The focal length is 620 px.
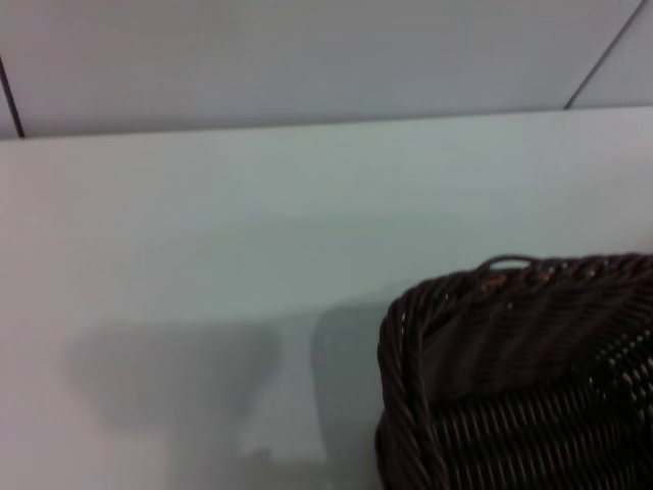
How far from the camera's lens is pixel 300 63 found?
0.51 meters

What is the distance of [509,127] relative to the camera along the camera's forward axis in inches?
23.67

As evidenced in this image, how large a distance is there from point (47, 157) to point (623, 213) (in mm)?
490

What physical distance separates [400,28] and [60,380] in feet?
1.18

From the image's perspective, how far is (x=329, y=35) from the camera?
48.9 cm

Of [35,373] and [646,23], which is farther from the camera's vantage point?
[646,23]

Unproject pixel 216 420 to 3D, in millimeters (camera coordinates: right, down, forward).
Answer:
(-65, 109, 396)

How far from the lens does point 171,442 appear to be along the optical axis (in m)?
0.39

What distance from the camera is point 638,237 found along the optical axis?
0.55m

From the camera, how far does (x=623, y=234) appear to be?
54.7 centimetres

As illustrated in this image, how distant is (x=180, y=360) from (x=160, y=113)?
0.21 metres

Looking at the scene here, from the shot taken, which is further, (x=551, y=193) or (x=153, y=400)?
(x=551, y=193)

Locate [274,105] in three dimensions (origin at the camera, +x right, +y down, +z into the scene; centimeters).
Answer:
(-3.9, -12.3, 53.8)

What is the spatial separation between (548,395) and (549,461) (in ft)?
0.16

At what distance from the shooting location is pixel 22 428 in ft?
1.23

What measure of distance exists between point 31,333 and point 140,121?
19.4cm

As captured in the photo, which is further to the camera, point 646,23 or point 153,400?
point 646,23

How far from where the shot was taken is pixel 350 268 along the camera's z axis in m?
0.47

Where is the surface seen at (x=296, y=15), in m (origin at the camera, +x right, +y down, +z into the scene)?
(-0.017, -0.173, 0.465)

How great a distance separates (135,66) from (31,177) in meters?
0.12

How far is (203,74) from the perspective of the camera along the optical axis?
1.622ft
